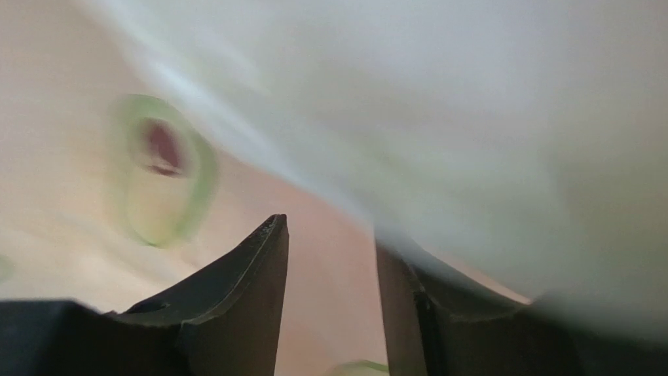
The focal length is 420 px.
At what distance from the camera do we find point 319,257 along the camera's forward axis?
251mm

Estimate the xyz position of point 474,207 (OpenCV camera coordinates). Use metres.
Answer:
(0.071, 0.010, 0.214)

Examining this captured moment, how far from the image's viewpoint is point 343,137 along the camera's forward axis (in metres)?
0.221

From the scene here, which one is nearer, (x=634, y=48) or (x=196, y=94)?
(x=634, y=48)

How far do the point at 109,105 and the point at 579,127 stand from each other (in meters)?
0.259

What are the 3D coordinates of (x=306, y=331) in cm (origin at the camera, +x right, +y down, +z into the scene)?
(-1.8, 9.2, 27.3)

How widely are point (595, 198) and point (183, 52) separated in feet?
0.730

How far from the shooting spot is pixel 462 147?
8.10 inches

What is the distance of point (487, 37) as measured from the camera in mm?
186

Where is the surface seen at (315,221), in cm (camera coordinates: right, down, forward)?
(-1.1, 1.9, 24.3)

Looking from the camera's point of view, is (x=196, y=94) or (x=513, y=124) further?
(x=196, y=94)

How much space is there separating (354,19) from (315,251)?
5.12 inches

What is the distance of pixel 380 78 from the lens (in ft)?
0.673

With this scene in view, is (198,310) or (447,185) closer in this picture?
(198,310)

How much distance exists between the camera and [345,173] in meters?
0.227

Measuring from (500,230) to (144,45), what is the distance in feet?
0.713

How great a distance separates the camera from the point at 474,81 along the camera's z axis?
0.636 ft

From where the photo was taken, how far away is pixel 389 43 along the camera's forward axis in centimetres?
19.8

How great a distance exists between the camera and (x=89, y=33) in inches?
9.58

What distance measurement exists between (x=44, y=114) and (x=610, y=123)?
1.056 ft

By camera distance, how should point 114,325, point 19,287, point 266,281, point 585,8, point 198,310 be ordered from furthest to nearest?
point 19,287 > point 585,8 > point 266,281 > point 198,310 > point 114,325

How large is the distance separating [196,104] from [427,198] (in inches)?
5.46

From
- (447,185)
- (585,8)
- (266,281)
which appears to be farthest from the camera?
(447,185)
